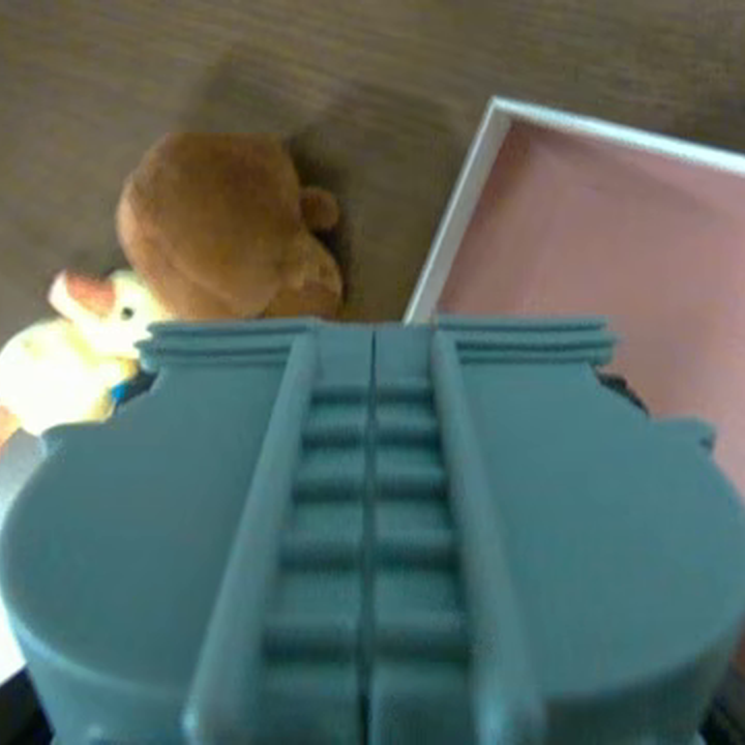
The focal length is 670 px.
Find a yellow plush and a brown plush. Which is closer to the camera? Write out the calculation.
Yellow plush: pixel (54, 373), depth: about 37.0 cm
Brown plush: pixel (220, 216), depth: about 29.4 cm
Comparison: 29.4 < 37.0
Closer: brown plush
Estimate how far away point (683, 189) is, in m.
0.23
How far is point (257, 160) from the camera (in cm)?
31.5
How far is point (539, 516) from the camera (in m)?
0.06
